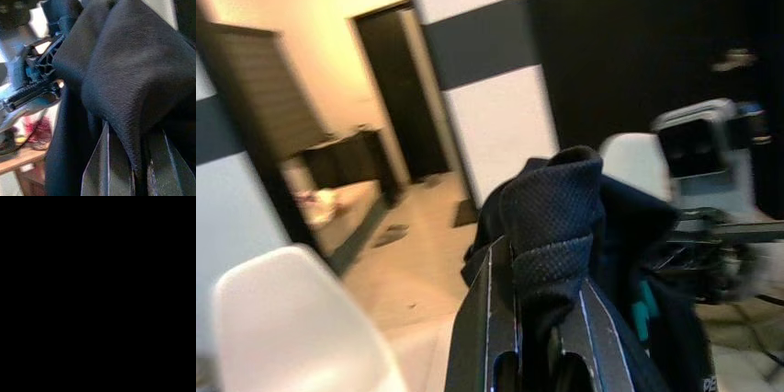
**Question:** The point at (18, 28) vs the point at (182, 60), which is nearer the lens?
**Answer:** That would be the point at (182, 60).

**Question:** The point at (139, 22) vs the point at (72, 84), which is nearer the lens?
**Answer:** That would be the point at (139, 22).

**Question:** The point at (23, 9) vs the point at (191, 108), which is nearer the lens?
**Answer:** That would be the point at (191, 108).

**Question:** depth of the point at (105, 178)
No need to be exact.
**Answer:** Looks like 69mm.

**Question:** Could you work out the distance between the point at (191, 108) and the point at (105, 178)? No need to be exact.
**Answer:** 47mm or so.

**Question:** Can you measure the point at (72, 84) to the point at (139, 22)? No need to be exact.
**Answer:** Estimated: 42mm.

